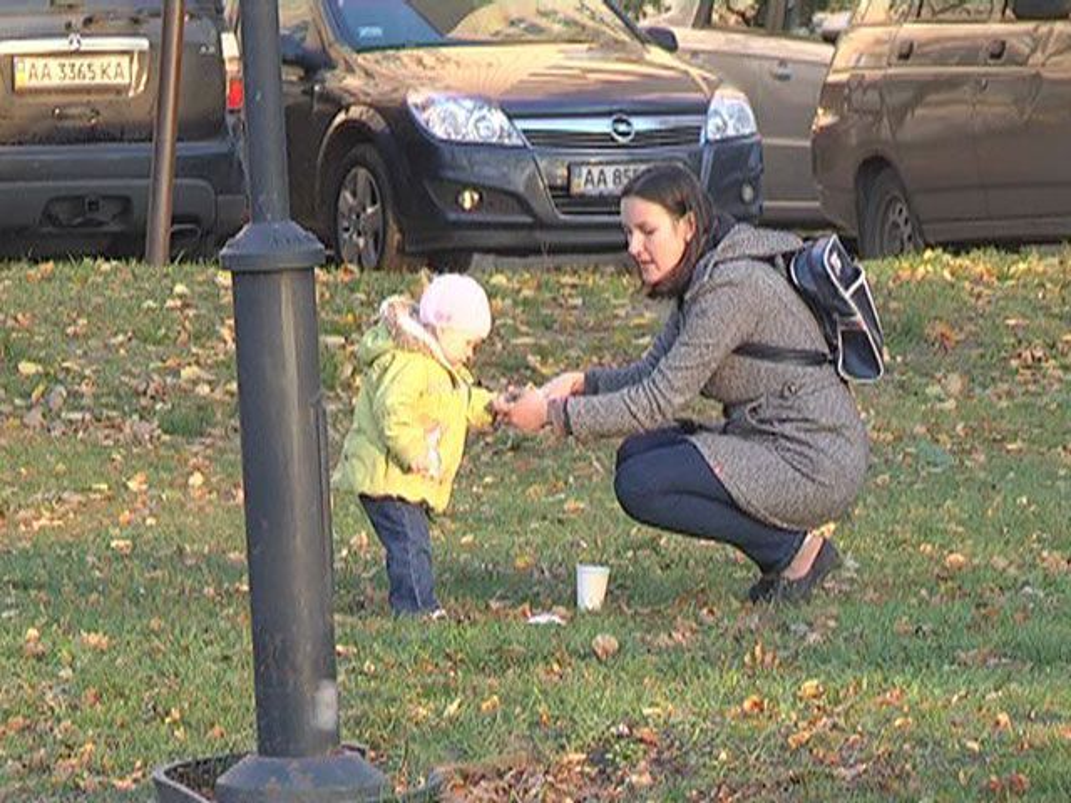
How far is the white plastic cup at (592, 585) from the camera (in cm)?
1591.4
